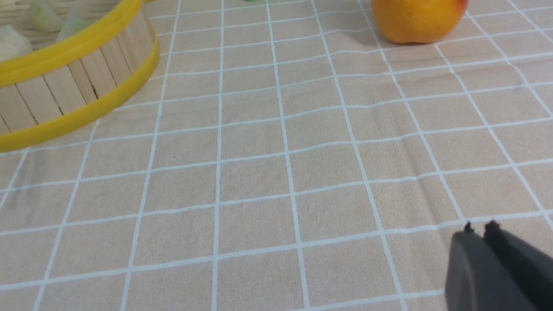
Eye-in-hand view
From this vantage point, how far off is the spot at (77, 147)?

Around 13.9 in.

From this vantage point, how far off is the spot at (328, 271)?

Around 9.9 in.

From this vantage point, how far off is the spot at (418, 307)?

Around 9.0 in.

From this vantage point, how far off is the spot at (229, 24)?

Around 18.4 in.

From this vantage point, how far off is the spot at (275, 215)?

Around 11.2 in.

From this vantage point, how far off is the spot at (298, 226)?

Around 10.8 in.

